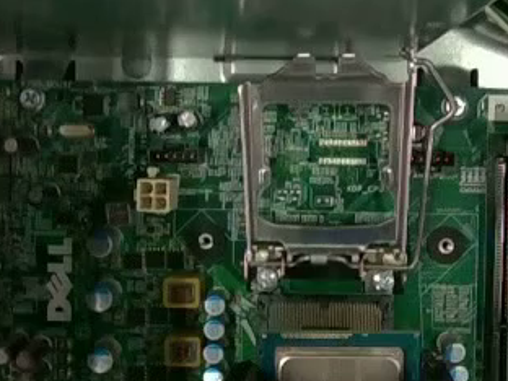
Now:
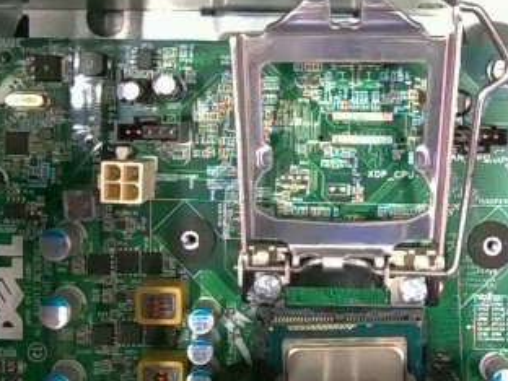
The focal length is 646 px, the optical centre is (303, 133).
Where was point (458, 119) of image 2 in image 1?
[416, 146]
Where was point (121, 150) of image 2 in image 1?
[151, 170]
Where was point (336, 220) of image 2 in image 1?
[321, 225]
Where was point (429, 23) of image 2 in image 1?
[390, 73]
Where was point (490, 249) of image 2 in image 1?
[445, 249]
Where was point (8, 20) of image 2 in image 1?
[59, 65]
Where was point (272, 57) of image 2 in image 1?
[271, 99]
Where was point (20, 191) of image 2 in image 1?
[70, 202]
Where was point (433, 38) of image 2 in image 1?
[394, 85]
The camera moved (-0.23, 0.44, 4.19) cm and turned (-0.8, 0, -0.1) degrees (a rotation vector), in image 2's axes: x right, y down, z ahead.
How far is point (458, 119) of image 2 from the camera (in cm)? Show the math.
Match in image 1: (416, 146)
Lens distortion: small
Without the rotation = (416, 146) rotated by (0.8, 0, 0.1) degrees = (416, 137)
Disparity in x = 416 - 458 = -42 px
Pixels from centre = 416 - 303 = 113 px
Depth = (focal length * move right - pixels from centre * move ahead) / disparity = (646 * (-0.23) - 113 * 4.19) / (-42) = (-148.58 - 473.47) / (-42) = -622.05 / (-42) = 14.8 cm
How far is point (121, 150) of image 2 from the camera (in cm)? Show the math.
Match in image 1: (151, 170)
Lens distortion: small
Without the rotation = (151, 170) rotated by (0.8, 0, 0.1) degrees = (151, 161)
Disparity in x = 151 - 121 = 30 px
Pixels from centre = 151 - 303 = -152 px
Depth = (focal length * move right - pixels from centre * move ahead) / disparity = (646 * (-0.23) - (-152) * 4.19) / 30 = (-148.58 - (-636.88)) / 30 = 488.3 / 30 = 16.3 cm
